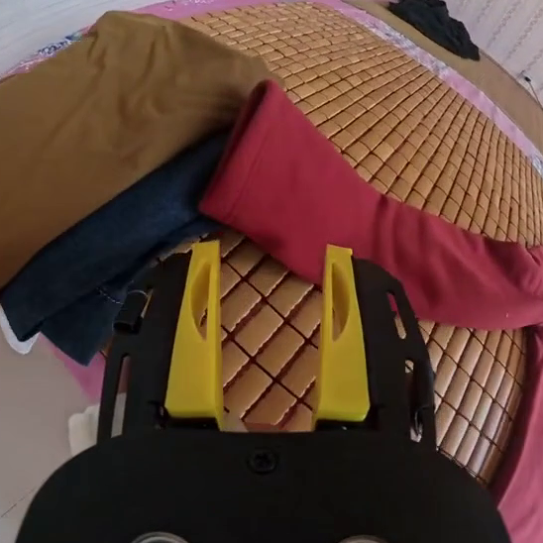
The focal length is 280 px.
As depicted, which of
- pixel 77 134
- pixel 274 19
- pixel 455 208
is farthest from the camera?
pixel 274 19

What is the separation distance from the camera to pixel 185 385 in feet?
0.224

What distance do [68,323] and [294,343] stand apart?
15.0 centimetres

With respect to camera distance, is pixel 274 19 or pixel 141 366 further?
pixel 274 19

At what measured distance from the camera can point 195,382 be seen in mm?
69

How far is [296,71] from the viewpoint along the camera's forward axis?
0.335 m

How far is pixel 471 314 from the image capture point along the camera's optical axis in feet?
0.772

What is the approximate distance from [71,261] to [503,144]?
0.738 metres

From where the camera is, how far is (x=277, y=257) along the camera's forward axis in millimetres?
206

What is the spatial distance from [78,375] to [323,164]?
24.7 cm

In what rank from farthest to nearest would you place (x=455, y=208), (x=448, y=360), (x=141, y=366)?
1. (x=455, y=208)
2. (x=448, y=360)
3. (x=141, y=366)

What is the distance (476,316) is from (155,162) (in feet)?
1.017

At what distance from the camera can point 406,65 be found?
1.490ft

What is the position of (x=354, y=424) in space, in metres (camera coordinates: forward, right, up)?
(0.064, 0.021, -0.039)

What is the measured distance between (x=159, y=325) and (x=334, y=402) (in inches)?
2.17

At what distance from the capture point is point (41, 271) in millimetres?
125

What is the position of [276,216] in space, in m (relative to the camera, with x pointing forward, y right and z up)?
(0.181, 0.004, 0.036)

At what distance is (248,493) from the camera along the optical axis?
0.145ft

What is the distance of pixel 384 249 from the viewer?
0.241 meters

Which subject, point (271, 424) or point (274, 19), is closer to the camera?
point (271, 424)

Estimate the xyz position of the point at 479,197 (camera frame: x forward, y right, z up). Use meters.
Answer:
(0.323, 0.295, 0.097)

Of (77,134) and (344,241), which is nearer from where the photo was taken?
(77,134)

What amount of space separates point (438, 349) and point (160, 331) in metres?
0.233
